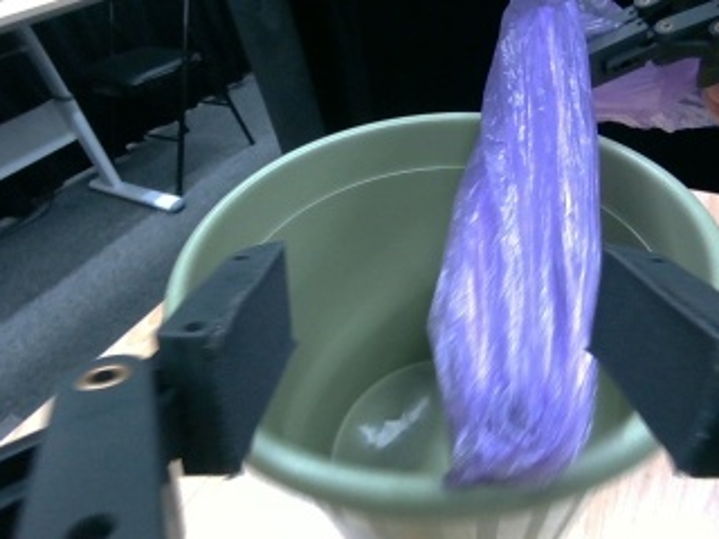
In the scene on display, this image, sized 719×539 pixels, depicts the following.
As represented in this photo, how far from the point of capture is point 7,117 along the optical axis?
180.3 cm

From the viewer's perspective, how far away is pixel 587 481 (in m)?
0.12

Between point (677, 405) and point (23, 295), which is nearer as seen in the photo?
point (677, 405)

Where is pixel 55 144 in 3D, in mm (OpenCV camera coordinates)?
(-1083, -447, 1835)

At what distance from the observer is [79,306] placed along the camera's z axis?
1.55 m

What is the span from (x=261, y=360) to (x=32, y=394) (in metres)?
1.50

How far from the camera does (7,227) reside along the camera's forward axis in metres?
1.91

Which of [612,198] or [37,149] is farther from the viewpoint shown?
[37,149]

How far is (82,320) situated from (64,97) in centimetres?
82.3

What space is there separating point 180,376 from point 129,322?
1.53 metres

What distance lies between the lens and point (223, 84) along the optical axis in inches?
89.14

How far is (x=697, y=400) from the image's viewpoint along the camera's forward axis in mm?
69

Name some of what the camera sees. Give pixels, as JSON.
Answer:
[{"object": "purple bag", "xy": [529, 279]}]

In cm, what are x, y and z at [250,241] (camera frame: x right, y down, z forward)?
(-5.4, -1.4, 25.1)

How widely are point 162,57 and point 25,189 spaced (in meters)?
0.74

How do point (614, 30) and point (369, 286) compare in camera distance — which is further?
point (369, 286)

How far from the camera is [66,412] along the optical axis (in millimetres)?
67

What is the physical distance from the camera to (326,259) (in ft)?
0.92
